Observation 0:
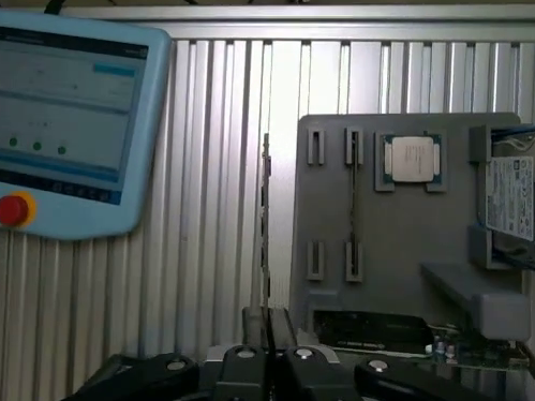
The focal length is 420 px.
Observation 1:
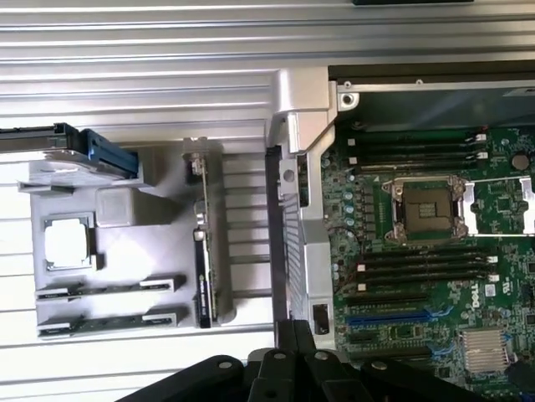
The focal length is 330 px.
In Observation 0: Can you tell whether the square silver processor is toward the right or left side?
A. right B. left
A
